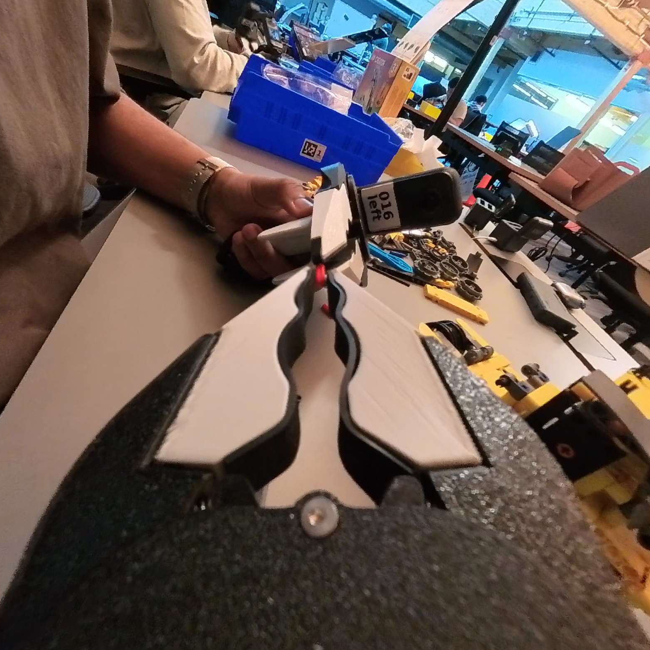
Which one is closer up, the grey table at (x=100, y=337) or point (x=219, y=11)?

the grey table at (x=100, y=337)

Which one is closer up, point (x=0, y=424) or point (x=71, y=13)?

point (x=0, y=424)

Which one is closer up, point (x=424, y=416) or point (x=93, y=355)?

point (x=424, y=416)

